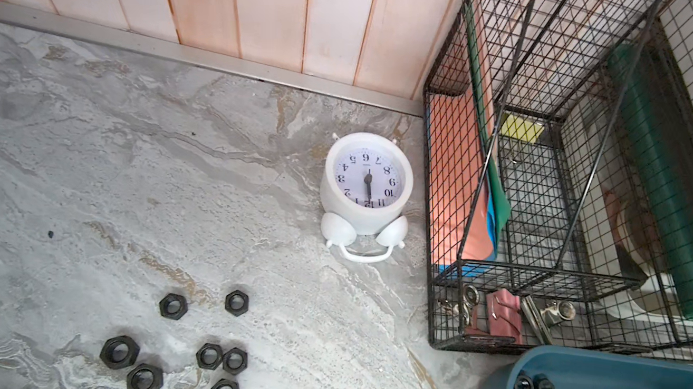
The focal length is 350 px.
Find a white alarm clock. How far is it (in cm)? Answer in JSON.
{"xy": [368, 174], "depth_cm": 34.4}
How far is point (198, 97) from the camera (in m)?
0.360
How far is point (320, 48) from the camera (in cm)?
40.2
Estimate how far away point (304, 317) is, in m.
0.311
